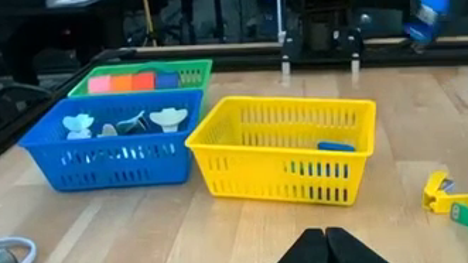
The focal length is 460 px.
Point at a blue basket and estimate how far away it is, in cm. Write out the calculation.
Position in the image: (147, 159)
Edge pixels: (24, 147), (187, 136)
Apparent size = √((187 - 24)² + (147 - 136)²) = 163 px
Real size ≈ 14.0 cm
Depth = focal length · real size / apparent size = 460 · 14.0 / 163 = 39.5 cm
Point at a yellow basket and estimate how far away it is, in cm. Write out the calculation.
Position in the image: (269, 164)
Edge pixels: (187, 145), (370, 153)
Apparent size = √((370 - 187)² + (153 - 145)²) = 183 px
Real size ≈ 14.8 cm
Depth = focal length · real size / apparent size = 460 · 14.8 / 183 = 37.2 cm
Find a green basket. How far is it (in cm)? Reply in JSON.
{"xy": [194, 69], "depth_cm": 58.6}
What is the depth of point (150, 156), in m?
0.407
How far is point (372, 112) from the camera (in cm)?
42.5
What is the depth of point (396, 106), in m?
0.564
